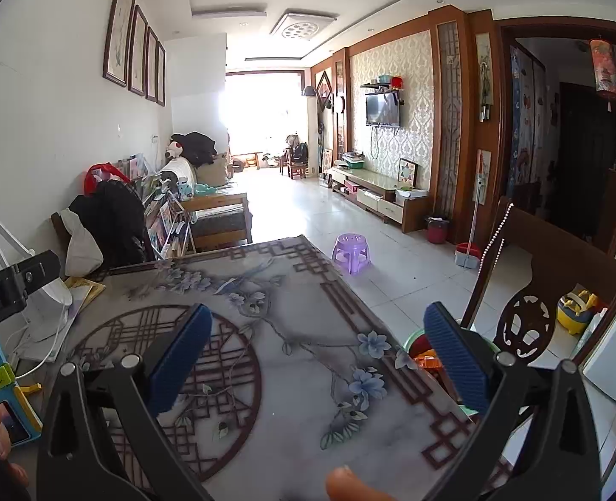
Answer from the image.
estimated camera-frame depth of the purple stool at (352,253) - 2.0 m.
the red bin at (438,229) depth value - 2.2 m.
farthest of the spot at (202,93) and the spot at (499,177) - The spot at (202,93).
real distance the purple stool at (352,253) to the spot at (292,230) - 1.0 m.
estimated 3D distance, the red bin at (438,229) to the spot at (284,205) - 2.0 m.
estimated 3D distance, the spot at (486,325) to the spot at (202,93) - 4.0 m.
